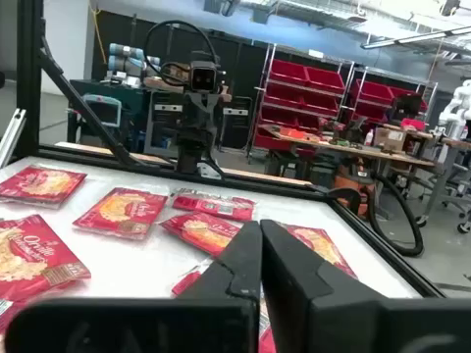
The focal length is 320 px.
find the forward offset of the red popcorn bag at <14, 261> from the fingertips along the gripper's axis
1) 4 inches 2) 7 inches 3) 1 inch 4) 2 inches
2
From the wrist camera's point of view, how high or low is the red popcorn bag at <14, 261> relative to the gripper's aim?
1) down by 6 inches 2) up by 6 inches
1
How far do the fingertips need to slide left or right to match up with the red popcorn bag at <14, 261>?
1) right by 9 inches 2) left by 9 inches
2
